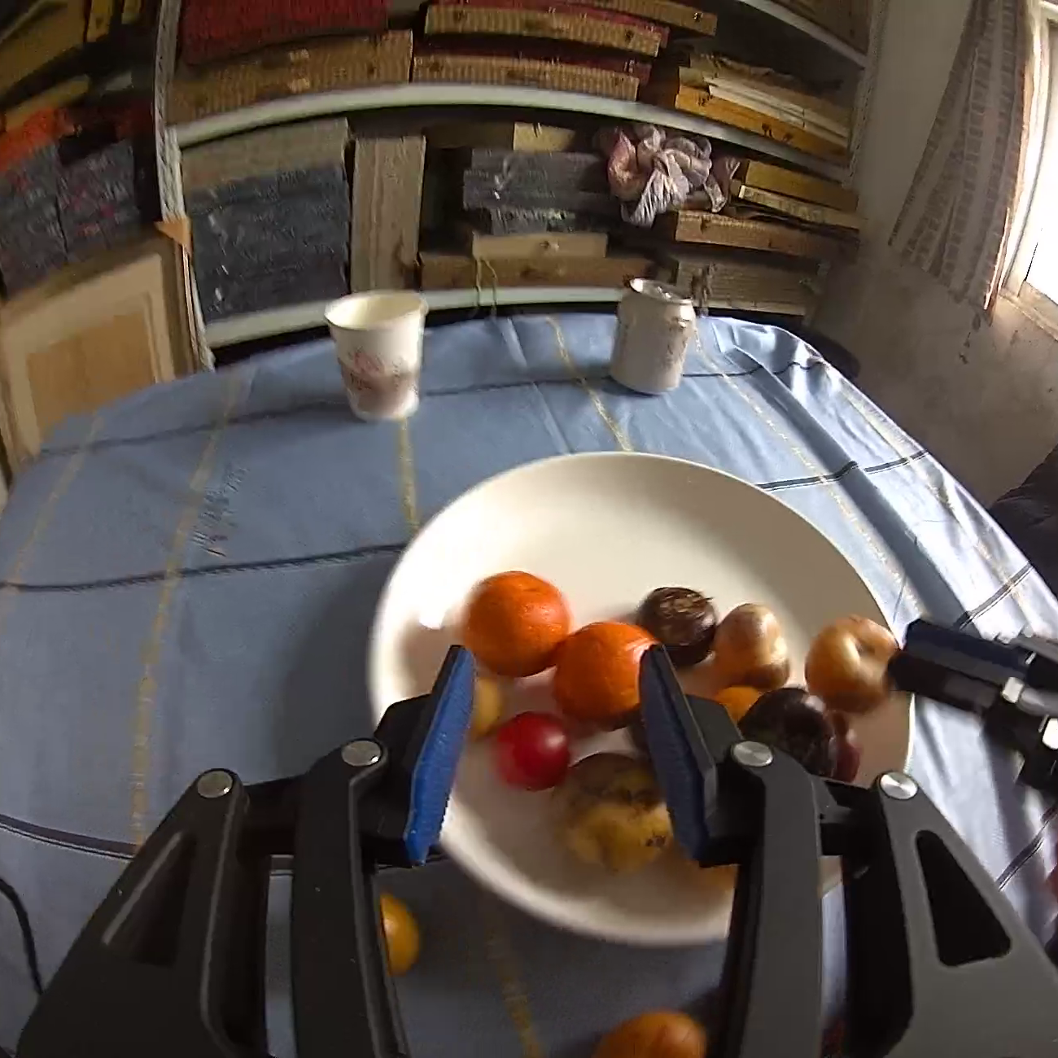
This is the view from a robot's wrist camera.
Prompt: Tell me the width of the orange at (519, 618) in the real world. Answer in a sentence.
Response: It's about 3.9 cm across.

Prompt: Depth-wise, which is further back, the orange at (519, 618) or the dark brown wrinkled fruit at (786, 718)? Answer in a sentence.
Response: It would be the orange.

